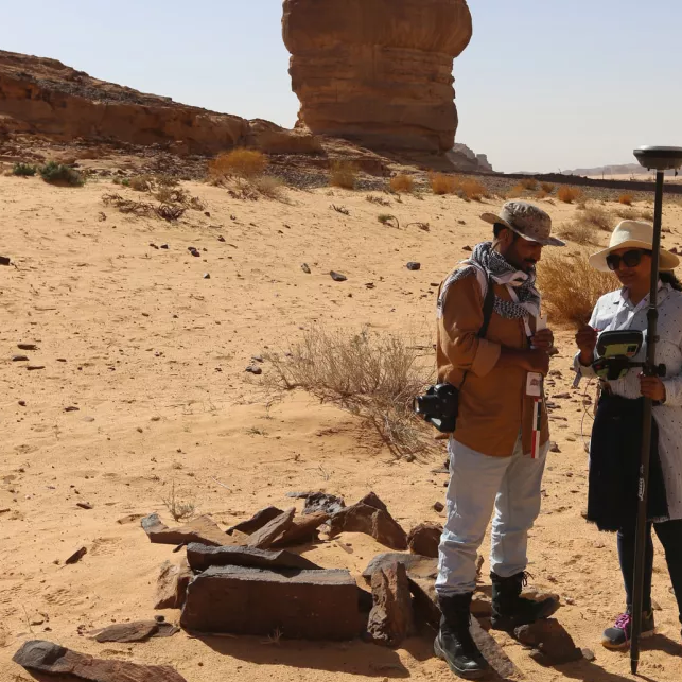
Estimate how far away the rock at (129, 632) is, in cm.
362.9
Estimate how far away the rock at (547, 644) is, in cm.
368.8
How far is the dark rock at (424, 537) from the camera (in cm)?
457.0
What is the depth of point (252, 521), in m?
4.74
